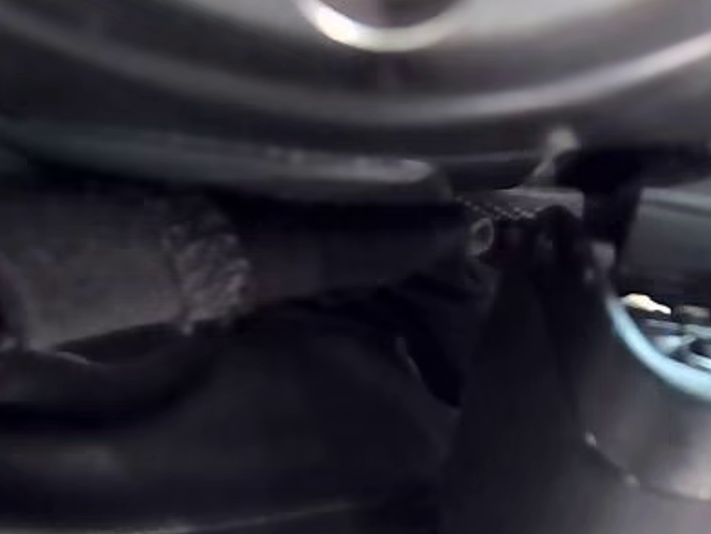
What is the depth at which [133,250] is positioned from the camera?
0.068 meters

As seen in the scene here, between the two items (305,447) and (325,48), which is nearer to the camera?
(325,48)

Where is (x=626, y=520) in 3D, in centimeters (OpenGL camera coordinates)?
(2.9, -2.7, -5.3)

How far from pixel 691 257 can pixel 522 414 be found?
26 millimetres

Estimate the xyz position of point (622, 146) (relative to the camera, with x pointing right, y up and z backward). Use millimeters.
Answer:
(30, 13, -60)

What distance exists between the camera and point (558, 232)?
0.064 metres

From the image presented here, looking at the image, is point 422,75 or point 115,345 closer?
point 422,75

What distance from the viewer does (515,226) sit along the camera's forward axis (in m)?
0.075

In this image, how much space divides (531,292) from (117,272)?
5.0 centimetres

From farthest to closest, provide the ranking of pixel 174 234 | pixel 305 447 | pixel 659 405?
1. pixel 305 447
2. pixel 174 234
3. pixel 659 405

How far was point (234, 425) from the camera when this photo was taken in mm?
91

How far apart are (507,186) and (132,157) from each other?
4.4 cm

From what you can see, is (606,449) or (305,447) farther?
(305,447)

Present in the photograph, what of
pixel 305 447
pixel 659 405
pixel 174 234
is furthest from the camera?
pixel 305 447

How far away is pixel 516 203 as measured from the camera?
72 millimetres

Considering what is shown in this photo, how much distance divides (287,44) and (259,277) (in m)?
0.030

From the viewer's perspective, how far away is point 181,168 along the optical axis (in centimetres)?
6.5

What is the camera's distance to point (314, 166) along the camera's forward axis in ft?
0.210

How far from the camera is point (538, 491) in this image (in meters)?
0.059

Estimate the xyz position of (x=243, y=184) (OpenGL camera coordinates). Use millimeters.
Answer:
(-13, 9, -67)

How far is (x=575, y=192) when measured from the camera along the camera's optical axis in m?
0.066
